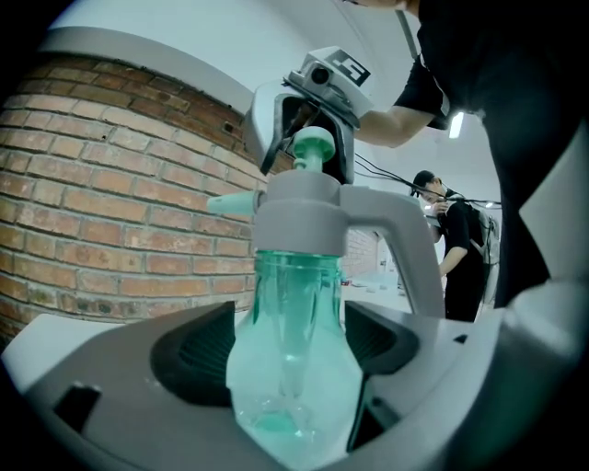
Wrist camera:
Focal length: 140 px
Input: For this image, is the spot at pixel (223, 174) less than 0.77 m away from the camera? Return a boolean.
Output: true
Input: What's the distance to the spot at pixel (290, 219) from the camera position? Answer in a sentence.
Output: The camera is 0.067 m from the spot at pixel (290, 219).
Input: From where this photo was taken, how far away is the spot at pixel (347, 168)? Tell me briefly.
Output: Somewhere near 0.112 m.
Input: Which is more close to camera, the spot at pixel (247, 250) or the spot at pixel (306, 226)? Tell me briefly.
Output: Closer: the spot at pixel (306, 226)
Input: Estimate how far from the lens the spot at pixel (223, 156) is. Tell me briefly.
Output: 0.387 m or so.
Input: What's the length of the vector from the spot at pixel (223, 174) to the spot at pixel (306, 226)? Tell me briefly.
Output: Looks like 0.438 m.
